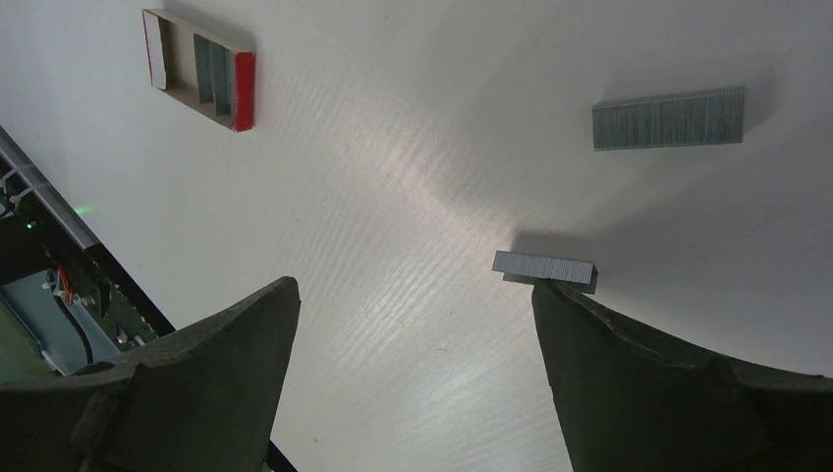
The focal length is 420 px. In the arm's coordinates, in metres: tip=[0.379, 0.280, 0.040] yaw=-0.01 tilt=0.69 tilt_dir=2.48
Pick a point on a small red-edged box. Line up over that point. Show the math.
Small red-edged box: pixel (200, 64)
Spot straight below the gripper: (455, 249)
Offset right in the picture ≈ -0.136 m
Offset up in the picture ≈ 0.063 m
Picture right, in the arm's axes = (cos(yaw), sin(yaw)) = (cos(-0.01), sin(-0.01)) = (1.000, -0.010)
Picture up, in the arm's axes = (-sin(yaw), cos(yaw)) = (0.010, 1.000)
Move = offset right × picture right + offset up × picture up = -0.136 × (1.000, -0.010) + 0.063 × (0.010, 1.000) = (-0.135, 0.064) m
New position = tip + move = (0.379, 0.280) + (-0.135, 0.064) = (0.244, 0.344) m
Distance to move = √((-0.135)² + 0.064²) = 0.149 m
Lined up before moving (within 0.02 m)? 0.149 ≥ 0.02, so no
